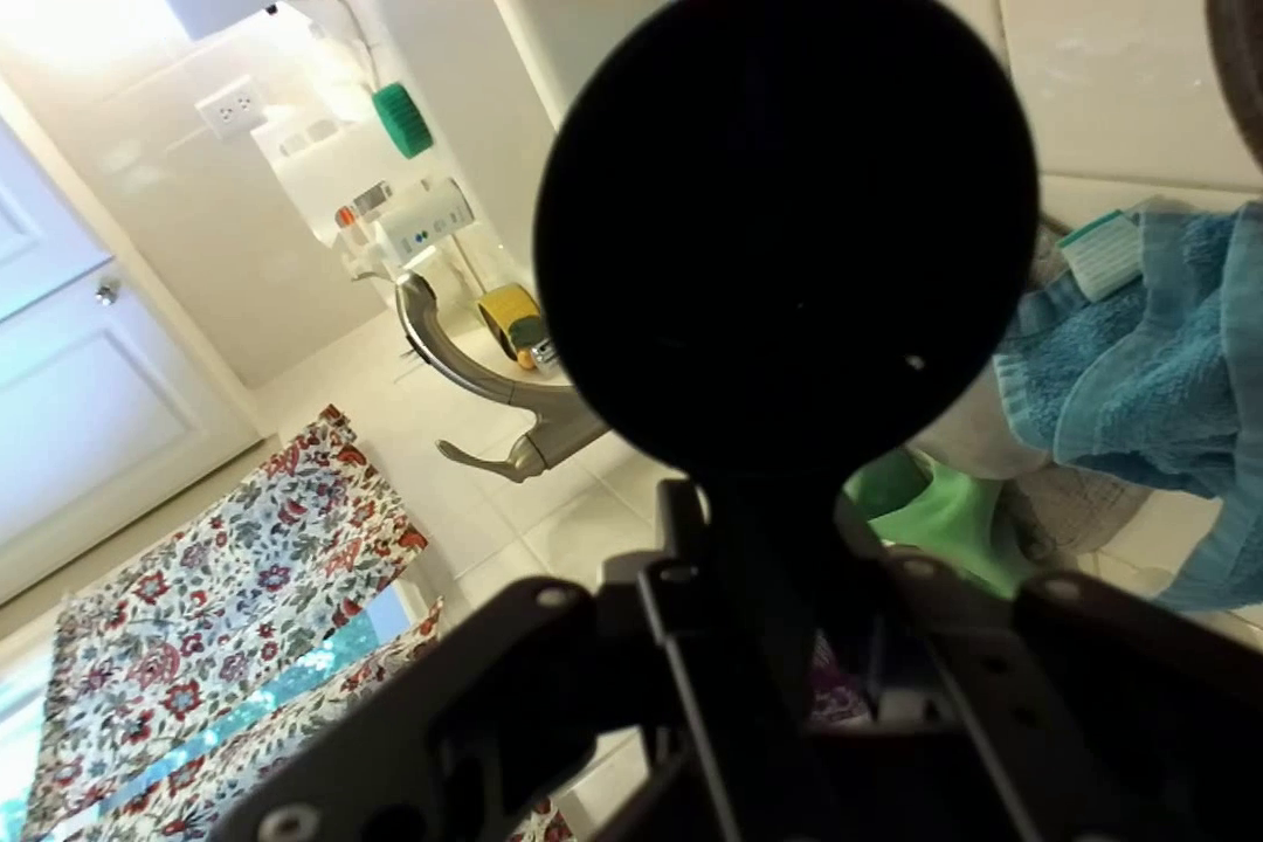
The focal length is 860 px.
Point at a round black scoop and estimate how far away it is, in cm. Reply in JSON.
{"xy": [786, 223], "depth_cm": 11.8}
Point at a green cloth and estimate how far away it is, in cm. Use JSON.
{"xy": [931, 512], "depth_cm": 52.0}
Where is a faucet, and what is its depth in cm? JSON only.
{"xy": [567, 428], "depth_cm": 104.2}
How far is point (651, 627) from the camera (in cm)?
12.0
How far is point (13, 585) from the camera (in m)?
1.943
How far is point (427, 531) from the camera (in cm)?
128.0
